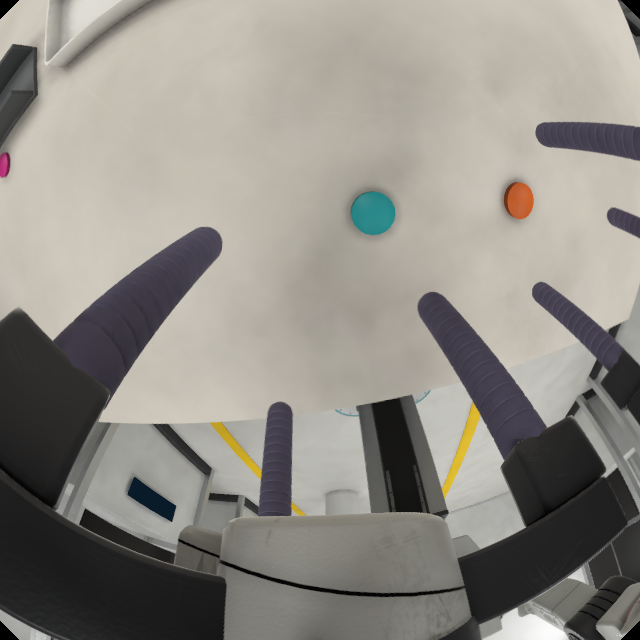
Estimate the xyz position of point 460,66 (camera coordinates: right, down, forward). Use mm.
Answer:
(116, -210, 124)

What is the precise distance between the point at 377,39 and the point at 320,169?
5.03 inches

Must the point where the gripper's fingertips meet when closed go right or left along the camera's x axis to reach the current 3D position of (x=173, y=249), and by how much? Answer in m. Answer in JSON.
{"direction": "left", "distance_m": 0.040}

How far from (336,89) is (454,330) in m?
0.19

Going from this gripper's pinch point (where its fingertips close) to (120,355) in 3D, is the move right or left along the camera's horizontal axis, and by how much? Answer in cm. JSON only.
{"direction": "left", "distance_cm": 3.3}

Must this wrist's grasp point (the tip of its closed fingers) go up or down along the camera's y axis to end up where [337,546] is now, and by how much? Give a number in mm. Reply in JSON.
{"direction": "down", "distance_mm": 30}

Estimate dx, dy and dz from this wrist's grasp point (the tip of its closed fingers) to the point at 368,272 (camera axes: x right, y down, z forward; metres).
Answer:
(0.049, -0.045, 0.087)

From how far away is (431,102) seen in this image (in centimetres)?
14.7

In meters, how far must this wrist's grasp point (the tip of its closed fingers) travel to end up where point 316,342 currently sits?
0.13

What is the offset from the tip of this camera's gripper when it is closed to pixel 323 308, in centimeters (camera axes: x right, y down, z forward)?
(1.0, -1.4, 10.6)

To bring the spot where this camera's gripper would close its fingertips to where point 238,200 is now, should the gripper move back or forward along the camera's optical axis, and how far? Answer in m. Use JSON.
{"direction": "forward", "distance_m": 0.052}

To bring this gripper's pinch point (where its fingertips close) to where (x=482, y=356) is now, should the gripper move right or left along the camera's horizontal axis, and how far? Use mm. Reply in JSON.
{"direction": "right", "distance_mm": 65}

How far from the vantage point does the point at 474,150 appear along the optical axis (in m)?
0.17

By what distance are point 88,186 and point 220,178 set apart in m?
0.15

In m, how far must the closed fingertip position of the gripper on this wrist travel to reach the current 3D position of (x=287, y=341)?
0.13

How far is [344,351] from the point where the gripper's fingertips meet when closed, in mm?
141

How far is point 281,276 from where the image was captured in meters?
0.23

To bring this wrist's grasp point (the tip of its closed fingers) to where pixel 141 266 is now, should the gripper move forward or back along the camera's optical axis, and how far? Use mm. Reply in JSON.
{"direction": "back", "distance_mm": 81}

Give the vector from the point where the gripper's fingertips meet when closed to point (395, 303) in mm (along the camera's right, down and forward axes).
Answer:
(78, -19, 104)

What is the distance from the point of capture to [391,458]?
838mm
